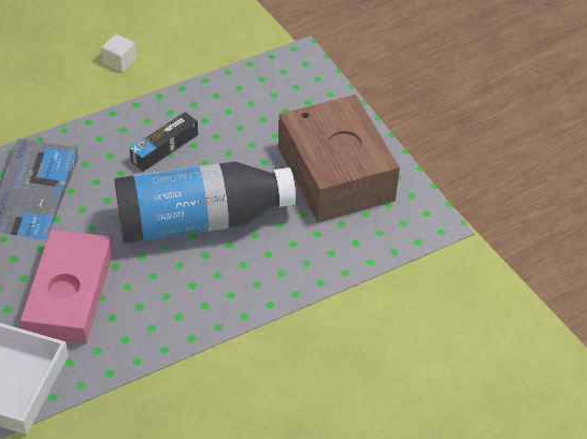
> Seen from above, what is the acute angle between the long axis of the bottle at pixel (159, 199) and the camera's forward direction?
around 76 deg
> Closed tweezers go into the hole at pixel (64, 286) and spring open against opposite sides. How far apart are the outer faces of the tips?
around 2.4 centimetres
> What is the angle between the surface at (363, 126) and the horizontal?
around 0 deg
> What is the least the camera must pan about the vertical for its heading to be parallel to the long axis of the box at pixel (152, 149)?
around 43 deg
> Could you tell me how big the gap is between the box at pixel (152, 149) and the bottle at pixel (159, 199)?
around 3.6 centimetres
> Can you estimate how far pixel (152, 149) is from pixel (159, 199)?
around 8.7 centimetres
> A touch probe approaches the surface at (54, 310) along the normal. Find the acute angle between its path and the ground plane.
around 90 deg
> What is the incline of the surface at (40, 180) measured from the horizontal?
around 9 deg
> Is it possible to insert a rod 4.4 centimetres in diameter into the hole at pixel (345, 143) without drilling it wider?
no
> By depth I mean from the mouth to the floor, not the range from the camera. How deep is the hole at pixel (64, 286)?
around 0.7 centimetres
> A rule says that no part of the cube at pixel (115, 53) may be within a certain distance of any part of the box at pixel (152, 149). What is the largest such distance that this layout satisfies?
around 8.9 centimetres
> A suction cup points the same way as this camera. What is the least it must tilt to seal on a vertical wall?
around 49 deg
